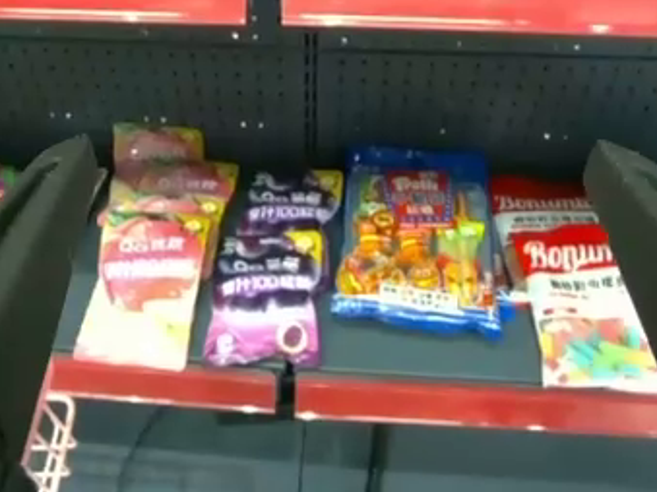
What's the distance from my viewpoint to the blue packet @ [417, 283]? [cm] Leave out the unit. 61
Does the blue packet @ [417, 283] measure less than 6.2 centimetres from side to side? no
